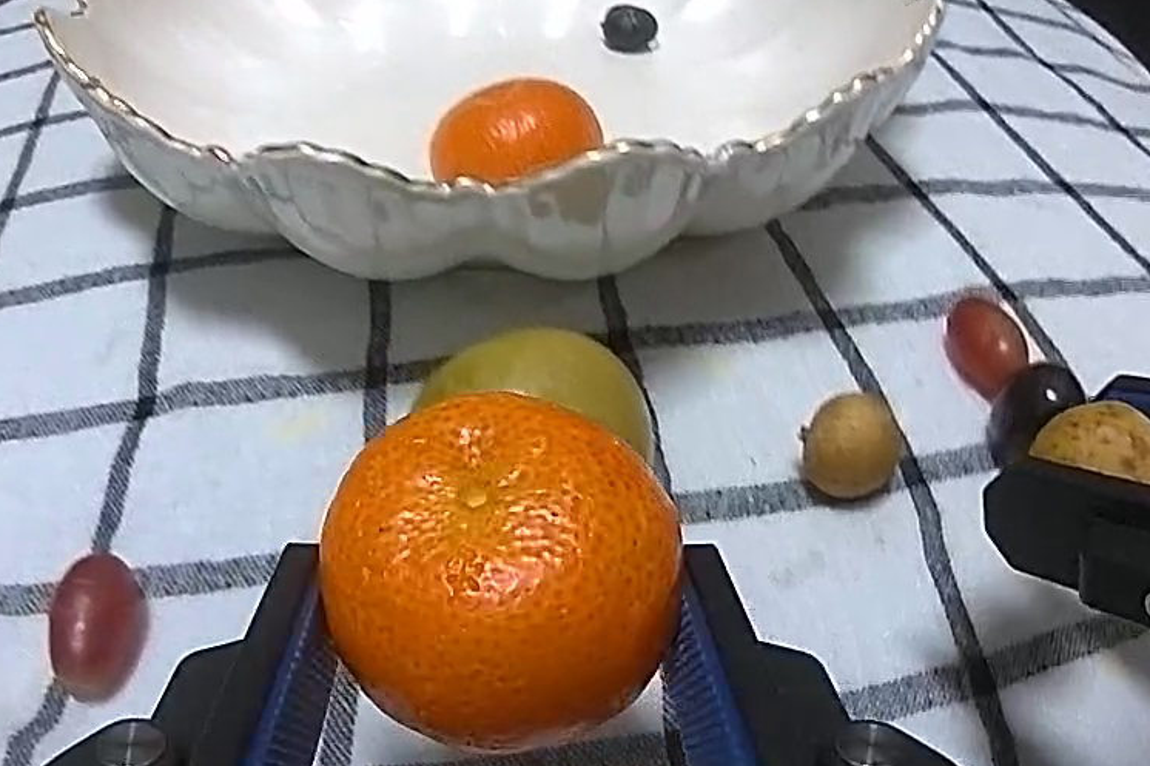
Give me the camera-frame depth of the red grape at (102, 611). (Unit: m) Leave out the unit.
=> 0.170
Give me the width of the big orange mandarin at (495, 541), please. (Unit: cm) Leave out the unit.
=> 4.1
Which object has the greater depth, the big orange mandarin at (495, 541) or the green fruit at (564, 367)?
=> green fruit
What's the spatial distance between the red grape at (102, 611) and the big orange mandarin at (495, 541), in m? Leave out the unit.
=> 0.110
